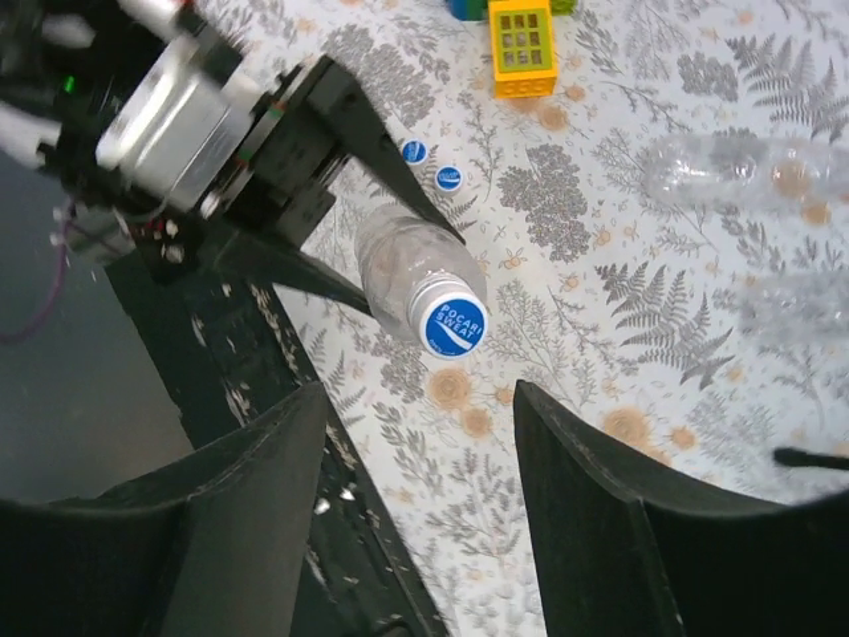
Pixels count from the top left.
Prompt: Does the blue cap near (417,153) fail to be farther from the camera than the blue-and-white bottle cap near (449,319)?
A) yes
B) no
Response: B) no

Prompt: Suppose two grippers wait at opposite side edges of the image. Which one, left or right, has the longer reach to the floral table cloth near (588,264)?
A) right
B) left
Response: B) left

